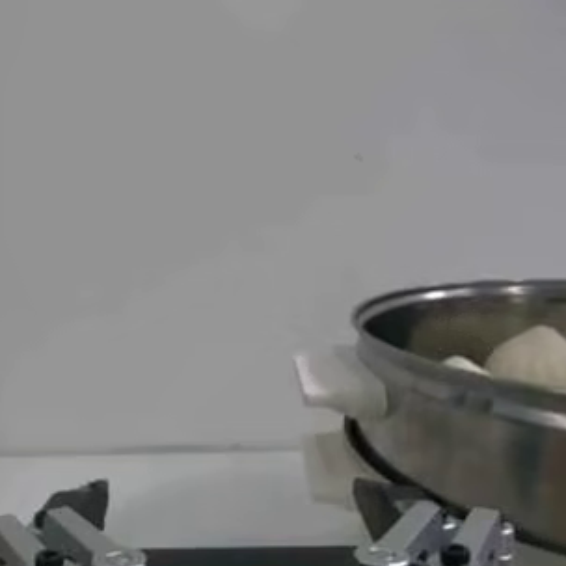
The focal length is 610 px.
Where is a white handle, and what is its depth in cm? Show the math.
Location: (341, 386)
Edges: (300, 382), (380, 382)
Size in the image = 380 − 300 = 80 px
True size ≈ 4.5 cm
Depth = focal length × true size / size in the image = 610 × 4.5 / 80 = 34.3 cm
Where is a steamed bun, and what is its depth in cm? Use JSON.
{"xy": [537, 358], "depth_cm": 41.2}
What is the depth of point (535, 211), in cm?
63.4
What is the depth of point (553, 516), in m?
0.258
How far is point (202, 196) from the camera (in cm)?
64.1
